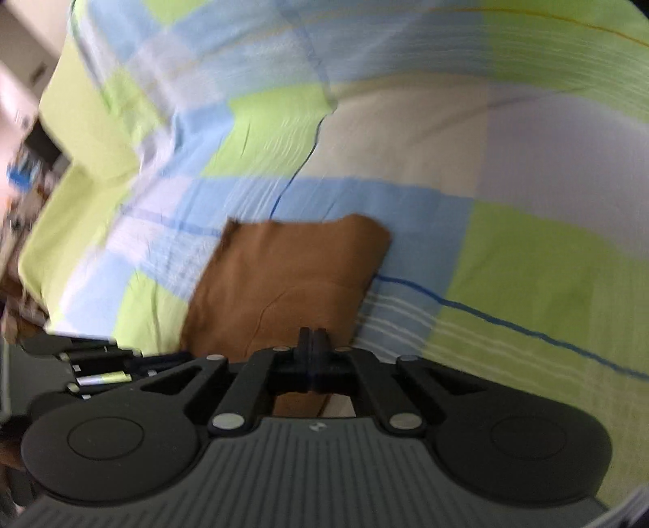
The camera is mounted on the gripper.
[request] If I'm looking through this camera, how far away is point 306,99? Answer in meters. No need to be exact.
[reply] around 0.33 meters
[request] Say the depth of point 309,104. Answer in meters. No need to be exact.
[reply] around 0.32 meters
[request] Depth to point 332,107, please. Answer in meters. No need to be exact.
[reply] around 0.30 meters
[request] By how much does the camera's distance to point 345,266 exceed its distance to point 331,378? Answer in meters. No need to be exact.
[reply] around 0.10 meters
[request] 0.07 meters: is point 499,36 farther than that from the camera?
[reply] yes
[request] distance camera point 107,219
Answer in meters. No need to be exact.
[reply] around 0.47 meters
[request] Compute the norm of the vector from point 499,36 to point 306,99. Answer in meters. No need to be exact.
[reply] around 0.23 meters
